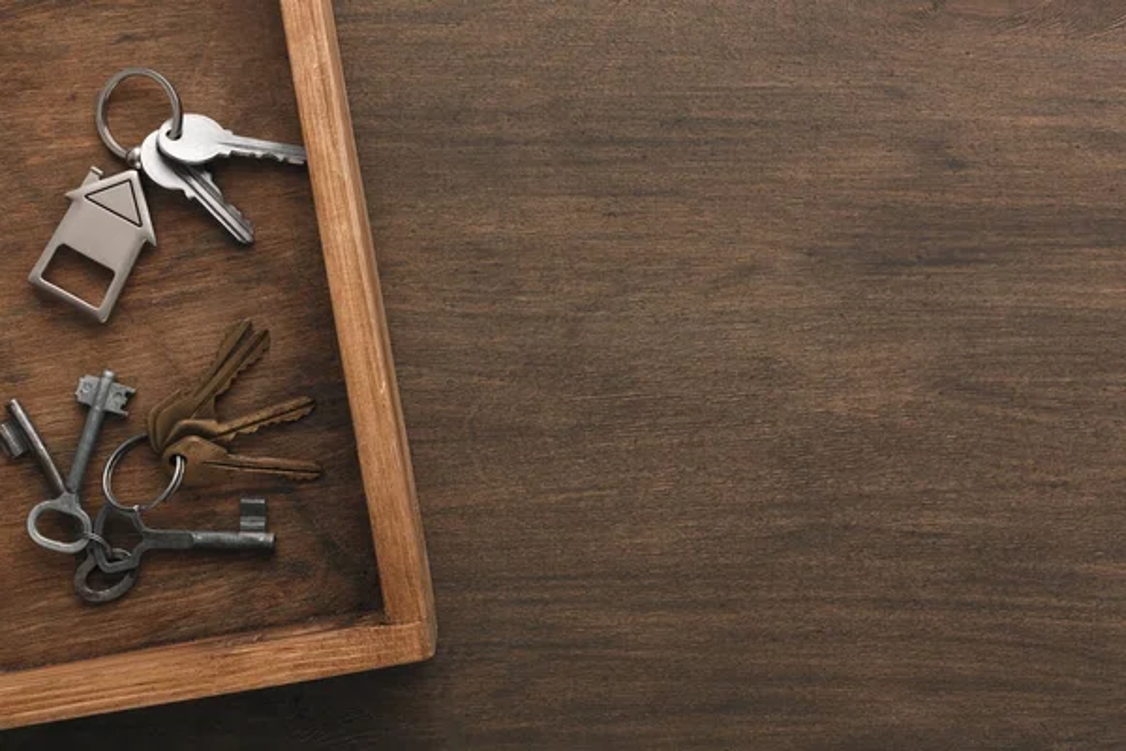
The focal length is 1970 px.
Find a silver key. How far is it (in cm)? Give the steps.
Pixel: (220, 143)
Edge pixels: (160, 136), (304, 154)
Apparent span = sqrt((304 - 160)**2 + (154 - 136)**2) = 145 px
Real span ~ 5.4 cm
Depth = focal length * real span / apparent span = 1970 * 5.4 / 145 = 73.4 cm
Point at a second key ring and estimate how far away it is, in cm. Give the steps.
Pixel: (115, 85)
Edge pixels: (96, 122), (175, 91)
Apparent span = sqrt((175 - 96)**2 + (122 - 91)**2) = 85 px
Real span ~ 3.1 cm
Depth = focal length * real span / apparent span = 1970 * 3.1 / 85 = 71.8 cm
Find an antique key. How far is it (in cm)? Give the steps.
Pixel: (184, 537)
Edge pixels: (94, 547), (271, 532)
Apparent span = sqrt((271 - 94)**2 + (547 - 532)**2) = 178 px
Real span ~ 6.5 cm
Depth = focal length * real span / apparent span = 1970 * 6.5 / 178 = 71.9 cm
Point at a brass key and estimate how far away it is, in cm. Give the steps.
Pixel: (231, 464)
Edge pixels: (164, 455), (319, 474)
Apparent span = sqrt((319 - 164)**2 + (474 - 455)**2) = 156 px
Real span ~ 5.7 cm
Depth = focal length * real span / apparent span = 1970 * 5.7 / 156 = 72.0 cm
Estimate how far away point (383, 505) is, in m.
0.70
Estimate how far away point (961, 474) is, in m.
0.78
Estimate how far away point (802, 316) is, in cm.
77.1
